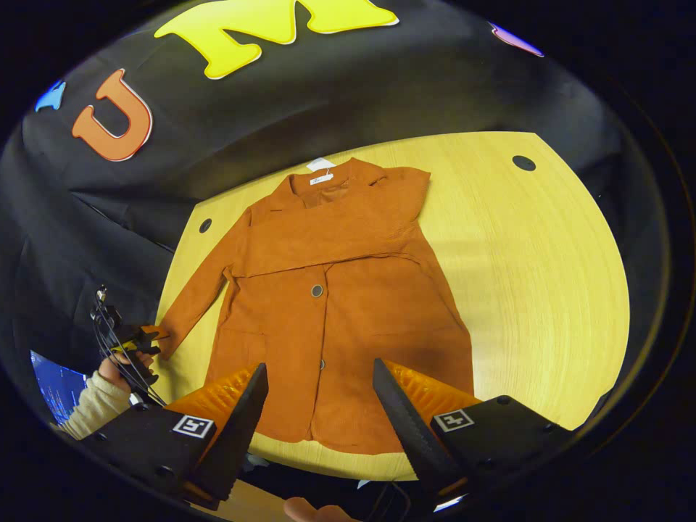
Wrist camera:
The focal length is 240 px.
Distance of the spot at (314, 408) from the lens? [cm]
Roughly 27.5 cm.

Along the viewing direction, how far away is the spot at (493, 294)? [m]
Roughly 0.283 m.

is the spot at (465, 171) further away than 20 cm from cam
Yes.

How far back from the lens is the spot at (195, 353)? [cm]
Roughly 40.4 cm.

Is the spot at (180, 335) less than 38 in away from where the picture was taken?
Yes.

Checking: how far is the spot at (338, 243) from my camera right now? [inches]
Roughly 15.5 in.

